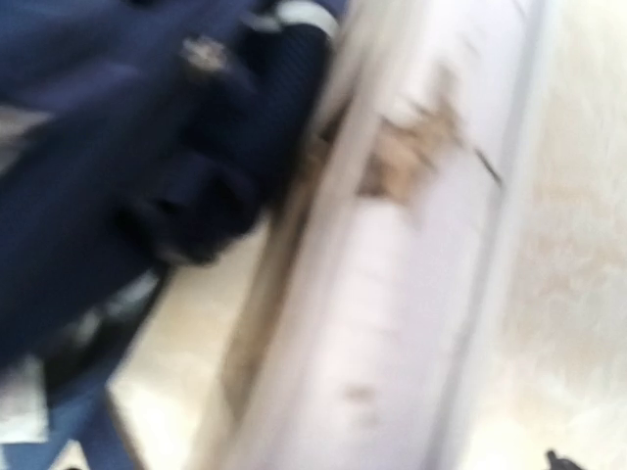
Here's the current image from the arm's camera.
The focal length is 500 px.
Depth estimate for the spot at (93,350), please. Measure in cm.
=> From the viewpoint of this photo, the spot at (93,350) is 17.0 centimeters away.
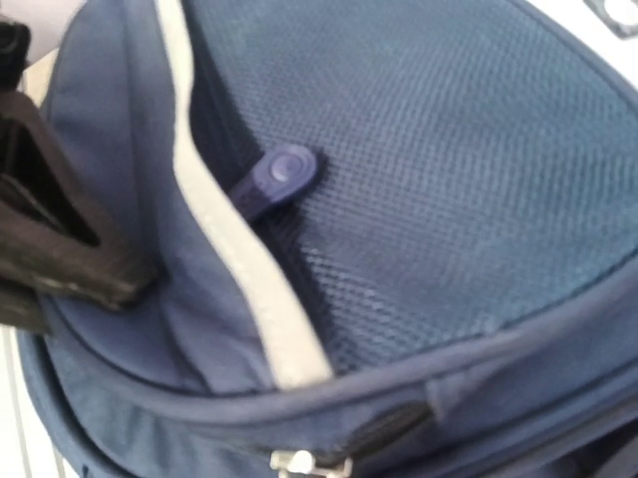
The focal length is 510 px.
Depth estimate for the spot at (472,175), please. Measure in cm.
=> From the viewpoint of this photo, the spot at (472,175) is 11.5 centimeters away.
